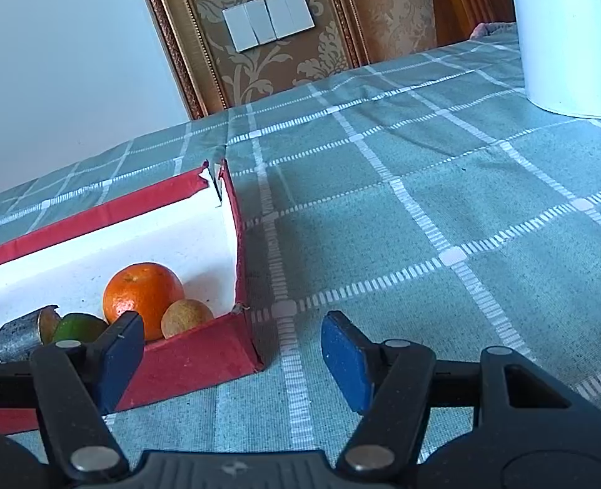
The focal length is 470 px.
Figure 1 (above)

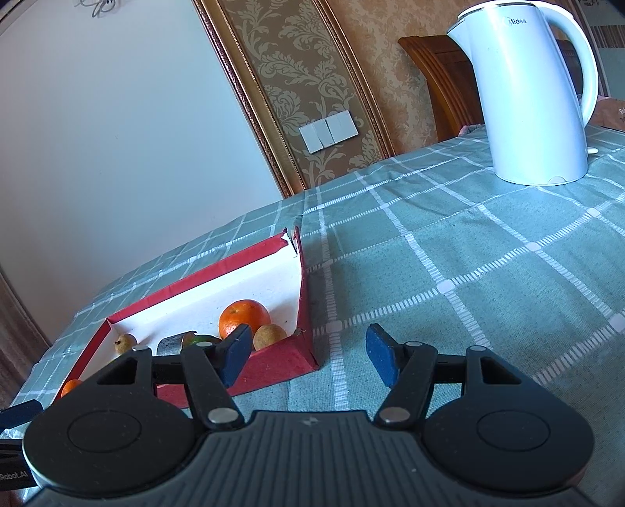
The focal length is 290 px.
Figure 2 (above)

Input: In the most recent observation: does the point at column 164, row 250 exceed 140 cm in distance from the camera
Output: No.
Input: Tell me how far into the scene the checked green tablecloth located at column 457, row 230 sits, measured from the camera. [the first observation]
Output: 25.4 cm.
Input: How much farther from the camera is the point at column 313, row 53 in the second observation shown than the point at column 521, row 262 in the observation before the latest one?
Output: 54.4 cm.
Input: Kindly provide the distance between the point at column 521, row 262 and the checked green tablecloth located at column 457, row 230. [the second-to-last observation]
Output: 4.7 cm.
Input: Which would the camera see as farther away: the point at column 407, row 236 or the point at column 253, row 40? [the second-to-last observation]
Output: The point at column 253, row 40.
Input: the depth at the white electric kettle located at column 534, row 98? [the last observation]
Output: 21.6 cm.
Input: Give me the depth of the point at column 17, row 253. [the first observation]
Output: 33.9 cm.
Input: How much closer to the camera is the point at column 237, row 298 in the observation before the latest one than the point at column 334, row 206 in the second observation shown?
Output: 27.9 cm.
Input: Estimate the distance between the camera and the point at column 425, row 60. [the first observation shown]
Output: 61.1 cm.
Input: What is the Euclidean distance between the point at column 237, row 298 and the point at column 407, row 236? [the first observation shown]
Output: 11.7 cm.
